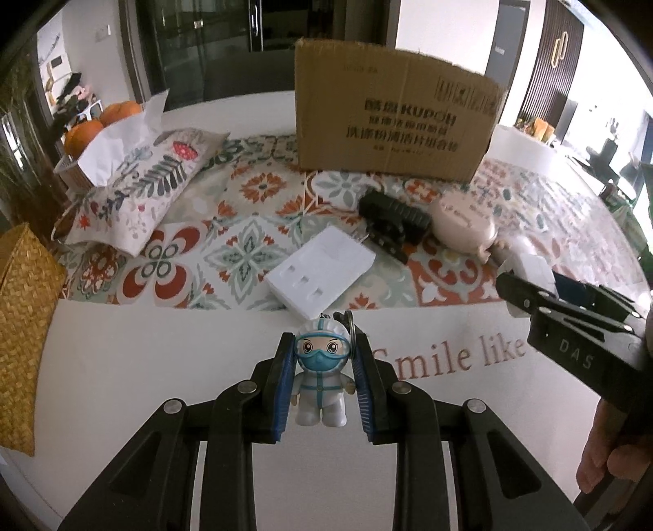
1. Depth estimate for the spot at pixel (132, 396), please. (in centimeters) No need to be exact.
I'd estimate 14 centimeters.
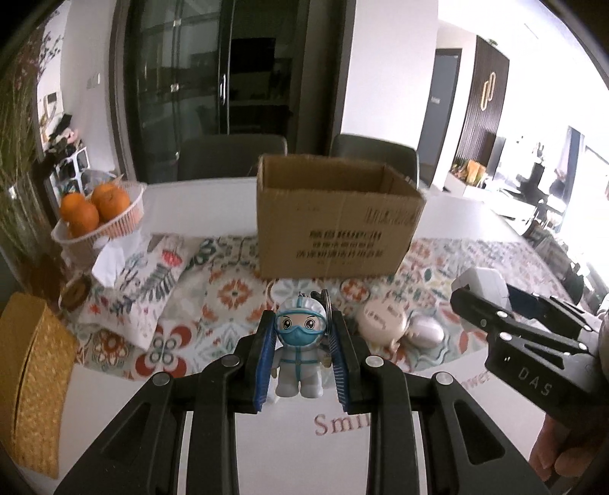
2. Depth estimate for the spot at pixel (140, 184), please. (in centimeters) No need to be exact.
I'd estimate 45 centimeters.
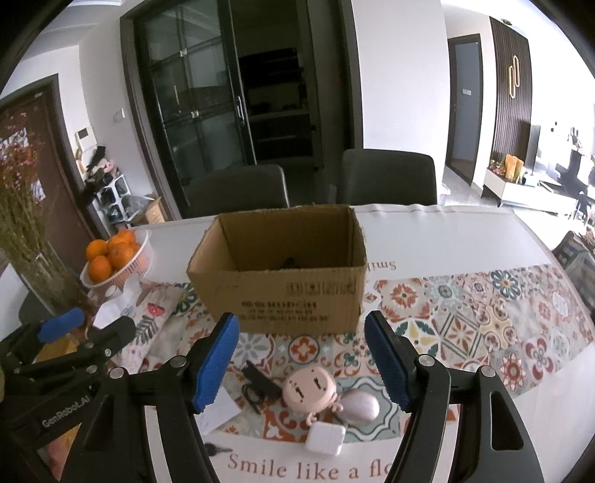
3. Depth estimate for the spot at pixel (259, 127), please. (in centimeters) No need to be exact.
I'd estimate 280 centimeters.
